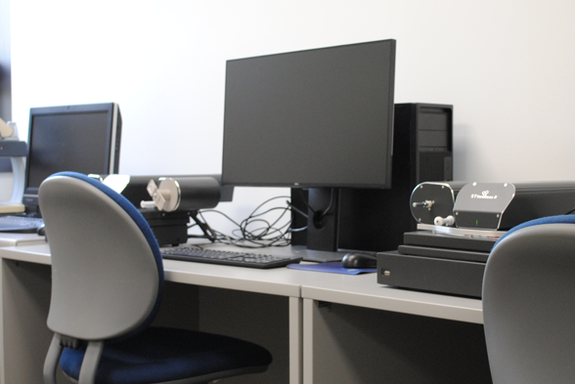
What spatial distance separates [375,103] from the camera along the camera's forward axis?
1.86 metres

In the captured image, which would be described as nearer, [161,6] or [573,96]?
[573,96]

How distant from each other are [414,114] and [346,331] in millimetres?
644

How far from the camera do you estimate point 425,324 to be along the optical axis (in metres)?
1.74

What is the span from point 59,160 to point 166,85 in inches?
19.6

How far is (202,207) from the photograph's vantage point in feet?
7.54

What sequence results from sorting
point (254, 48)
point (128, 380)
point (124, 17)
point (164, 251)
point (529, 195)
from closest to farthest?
1. point (529, 195)
2. point (128, 380)
3. point (164, 251)
4. point (254, 48)
5. point (124, 17)

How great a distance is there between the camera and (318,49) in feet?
6.51

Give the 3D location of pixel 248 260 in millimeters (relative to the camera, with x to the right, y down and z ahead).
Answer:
(-91, 162, 1859)

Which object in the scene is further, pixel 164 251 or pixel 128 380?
pixel 164 251

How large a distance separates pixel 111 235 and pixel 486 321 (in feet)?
3.04

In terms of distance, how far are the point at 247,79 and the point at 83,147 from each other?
3.17 feet

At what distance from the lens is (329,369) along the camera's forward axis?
155cm

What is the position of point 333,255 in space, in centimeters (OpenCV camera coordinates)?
(12, 16, 200)

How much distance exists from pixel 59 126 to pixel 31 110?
0.20 meters

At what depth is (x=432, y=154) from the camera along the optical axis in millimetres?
2029

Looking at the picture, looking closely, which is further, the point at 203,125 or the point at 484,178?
the point at 203,125

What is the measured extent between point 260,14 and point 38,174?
1.09m

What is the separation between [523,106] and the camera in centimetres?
205

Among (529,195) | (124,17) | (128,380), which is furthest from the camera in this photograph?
(124,17)

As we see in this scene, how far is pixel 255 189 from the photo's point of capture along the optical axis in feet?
9.05

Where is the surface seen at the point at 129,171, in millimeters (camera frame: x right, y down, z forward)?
(-653, -84, 3275)

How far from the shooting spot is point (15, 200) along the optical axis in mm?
3238
